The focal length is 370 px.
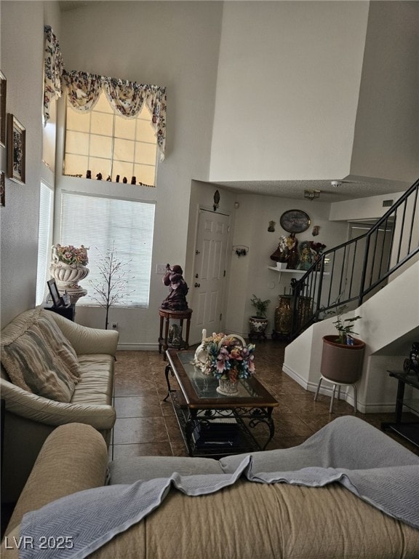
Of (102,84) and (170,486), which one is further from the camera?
(102,84)

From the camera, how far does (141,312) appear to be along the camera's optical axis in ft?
17.8

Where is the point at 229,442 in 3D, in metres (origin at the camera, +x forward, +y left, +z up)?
(2.91, -0.16, -1.27)

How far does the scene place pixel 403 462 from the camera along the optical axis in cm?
176

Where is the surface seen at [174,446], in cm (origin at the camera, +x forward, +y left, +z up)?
(297, 28, -133)

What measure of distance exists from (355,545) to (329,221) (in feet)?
20.4

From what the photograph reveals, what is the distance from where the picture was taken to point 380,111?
4.18 meters

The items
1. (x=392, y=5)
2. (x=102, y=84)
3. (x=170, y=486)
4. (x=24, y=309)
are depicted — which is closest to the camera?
(x=170, y=486)

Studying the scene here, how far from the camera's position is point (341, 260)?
6719mm

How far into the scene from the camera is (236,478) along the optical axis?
3.70ft

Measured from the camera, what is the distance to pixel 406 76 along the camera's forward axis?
4223mm

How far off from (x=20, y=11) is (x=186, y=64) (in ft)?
9.58

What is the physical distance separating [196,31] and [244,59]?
2.71ft

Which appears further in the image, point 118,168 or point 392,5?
point 118,168

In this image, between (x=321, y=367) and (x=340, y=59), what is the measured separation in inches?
135

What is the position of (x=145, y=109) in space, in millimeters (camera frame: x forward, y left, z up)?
(5230, 906, 2391)

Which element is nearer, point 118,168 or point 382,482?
point 382,482

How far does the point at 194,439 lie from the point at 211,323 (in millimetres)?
3431

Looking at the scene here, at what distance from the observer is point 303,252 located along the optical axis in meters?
6.58

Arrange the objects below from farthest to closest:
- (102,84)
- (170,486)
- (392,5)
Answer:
(102,84) > (392,5) > (170,486)

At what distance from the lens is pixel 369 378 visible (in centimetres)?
390

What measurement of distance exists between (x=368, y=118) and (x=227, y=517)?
432cm

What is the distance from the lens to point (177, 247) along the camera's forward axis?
540 centimetres
